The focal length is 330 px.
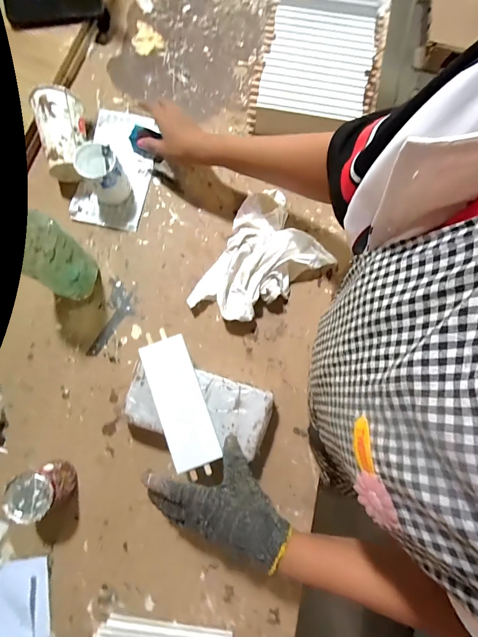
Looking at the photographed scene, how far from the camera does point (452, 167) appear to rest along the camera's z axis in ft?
0.69

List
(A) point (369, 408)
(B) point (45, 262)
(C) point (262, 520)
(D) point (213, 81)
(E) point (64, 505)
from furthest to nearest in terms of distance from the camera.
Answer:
1. (D) point (213, 81)
2. (E) point (64, 505)
3. (B) point (45, 262)
4. (C) point (262, 520)
5. (A) point (369, 408)

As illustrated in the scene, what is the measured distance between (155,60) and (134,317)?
0.53m

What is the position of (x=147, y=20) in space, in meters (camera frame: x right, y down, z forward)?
(-0.195, -0.641, 0.702)

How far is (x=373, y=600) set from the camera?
1.082 feet

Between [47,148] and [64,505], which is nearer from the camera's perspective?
[64,505]

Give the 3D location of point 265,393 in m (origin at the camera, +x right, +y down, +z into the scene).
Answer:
(0.038, 0.108, 0.468)

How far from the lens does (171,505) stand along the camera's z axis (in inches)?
15.28

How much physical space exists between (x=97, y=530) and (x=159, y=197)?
0.56m

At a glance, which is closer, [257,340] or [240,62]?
[257,340]

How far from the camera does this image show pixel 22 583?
47.5 cm

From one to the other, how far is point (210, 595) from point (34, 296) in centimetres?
54.8

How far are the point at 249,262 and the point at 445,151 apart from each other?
34.2cm

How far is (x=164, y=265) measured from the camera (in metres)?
0.57

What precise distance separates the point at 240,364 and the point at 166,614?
37.2 cm

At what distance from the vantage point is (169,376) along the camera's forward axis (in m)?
0.46

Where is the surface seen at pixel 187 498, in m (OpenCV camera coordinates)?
(-0.060, 0.207, 0.376)

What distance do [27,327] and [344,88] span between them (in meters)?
0.68

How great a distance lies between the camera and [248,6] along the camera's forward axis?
70.4 cm

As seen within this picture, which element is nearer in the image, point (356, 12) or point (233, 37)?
point (356, 12)

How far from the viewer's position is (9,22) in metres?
0.62

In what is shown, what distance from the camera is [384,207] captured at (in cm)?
26.0

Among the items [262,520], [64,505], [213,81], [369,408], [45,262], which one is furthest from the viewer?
[213,81]
